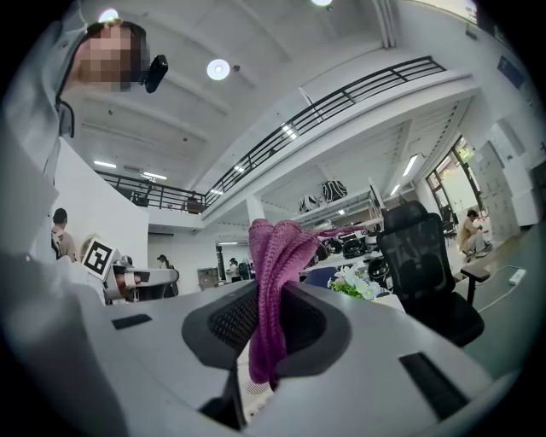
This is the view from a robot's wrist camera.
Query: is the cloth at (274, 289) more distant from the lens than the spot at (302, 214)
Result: Nope.
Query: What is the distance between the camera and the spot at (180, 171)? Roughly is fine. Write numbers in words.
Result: Five hundred seventy-nine centimetres.
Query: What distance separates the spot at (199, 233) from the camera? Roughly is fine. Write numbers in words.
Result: Four hundred seventy-four centimetres.
